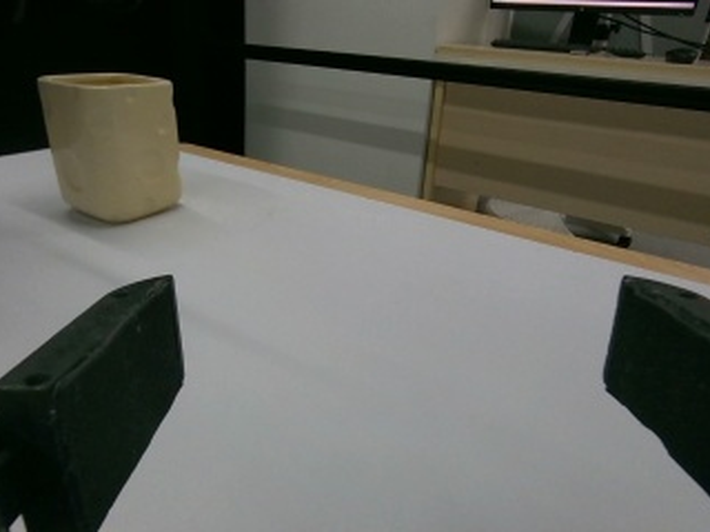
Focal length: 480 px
<question>Set the gripper width for the cup: how wide is it? No need to be exact.</question>
<answer>98 millimetres</answer>
<question>Looking at this photo, what's the depth of the cup? No need to be exact.</question>
<answer>368 millimetres</answer>
